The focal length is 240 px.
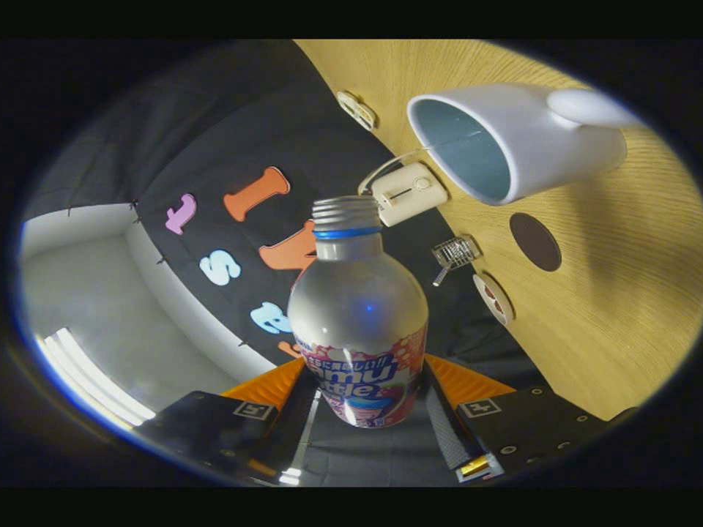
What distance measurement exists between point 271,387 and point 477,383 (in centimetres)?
9.9

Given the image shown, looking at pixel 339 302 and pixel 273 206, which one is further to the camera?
pixel 273 206

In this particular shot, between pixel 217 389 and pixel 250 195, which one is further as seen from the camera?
pixel 217 389

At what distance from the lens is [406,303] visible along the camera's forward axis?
92 millimetres

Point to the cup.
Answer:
(515, 139)

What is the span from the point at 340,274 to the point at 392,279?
0.068ft

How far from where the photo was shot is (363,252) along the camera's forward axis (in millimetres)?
95

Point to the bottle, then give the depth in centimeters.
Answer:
[356,322], 8.5 centimeters

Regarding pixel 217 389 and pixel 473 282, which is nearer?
pixel 473 282

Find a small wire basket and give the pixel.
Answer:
(455, 253)

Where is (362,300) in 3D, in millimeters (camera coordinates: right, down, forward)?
(4, 18, 87)

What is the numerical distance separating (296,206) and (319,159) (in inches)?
8.73

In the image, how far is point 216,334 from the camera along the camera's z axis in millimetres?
1442

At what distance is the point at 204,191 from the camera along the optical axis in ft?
2.59

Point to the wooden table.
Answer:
(617, 293)

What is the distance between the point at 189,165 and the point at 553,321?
131.8cm

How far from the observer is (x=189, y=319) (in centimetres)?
145.9

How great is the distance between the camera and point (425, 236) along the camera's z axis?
743 millimetres

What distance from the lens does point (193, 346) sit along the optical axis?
1.68 m

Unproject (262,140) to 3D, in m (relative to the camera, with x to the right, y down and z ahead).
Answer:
(-0.327, -0.567, 0.660)

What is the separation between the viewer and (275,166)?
0.70 meters

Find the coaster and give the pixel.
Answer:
(535, 241)
